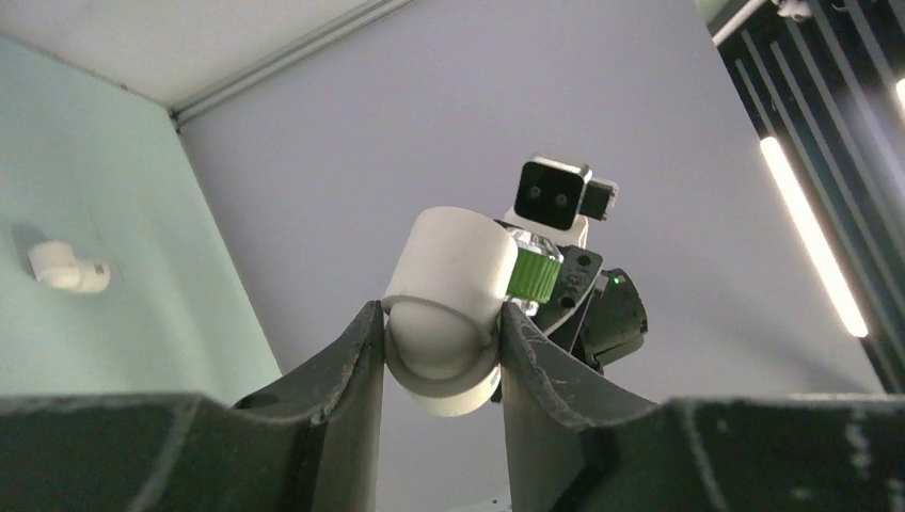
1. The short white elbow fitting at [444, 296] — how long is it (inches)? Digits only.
2.3
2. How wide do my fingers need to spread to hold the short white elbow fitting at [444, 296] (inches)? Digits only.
1.2
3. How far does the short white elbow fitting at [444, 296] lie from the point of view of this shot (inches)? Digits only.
4.6
